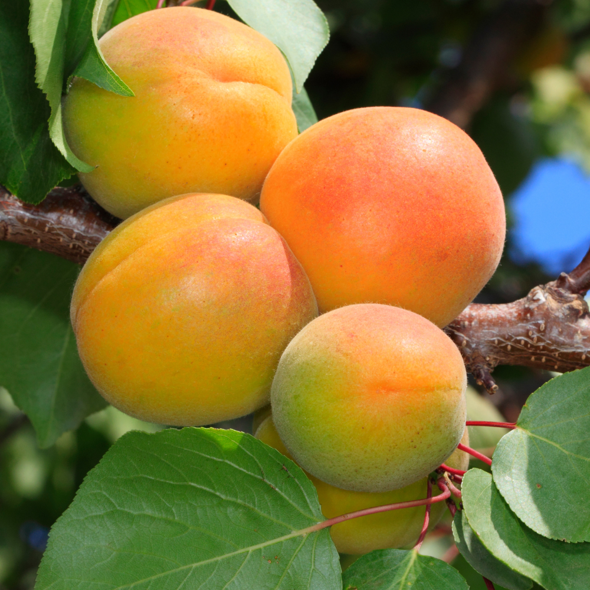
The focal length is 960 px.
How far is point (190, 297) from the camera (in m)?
0.18
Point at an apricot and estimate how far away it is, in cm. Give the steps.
Location: (190, 311)
Edges: (101, 392), (275, 231)
Apparent size = √((275 − 101)² + (392 − 231)²) = 237 px
Real size ≈ 4.7 cm
Depth = focal length × real size / apparent size = 960 × 4.7 / 237 = 19.0 cm
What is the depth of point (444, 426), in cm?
17.7
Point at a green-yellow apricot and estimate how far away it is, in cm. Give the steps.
Location: (182, 111)
Edges: (77, 155), (286, 65)
Apparent size = √((286 − 77)² + (155 − 65)²) = 228 px
Real size ≈ 4.9 cm
Depth = focal length × real size / apparent size = 960 × 4.9 / 228 = 20.6 cm
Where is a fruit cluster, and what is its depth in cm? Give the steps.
Location: (282, 263)
Edges: (113, 32), (439, 515)
Apparent size = √((439 − 113)² + (515 − 32)²) = 583 px
Real size ≈ 11.8 cm
Depth = focal length × real size / apparent size = 960 × 11.8 / 583 = 19.4 cm
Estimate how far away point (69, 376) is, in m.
0.28
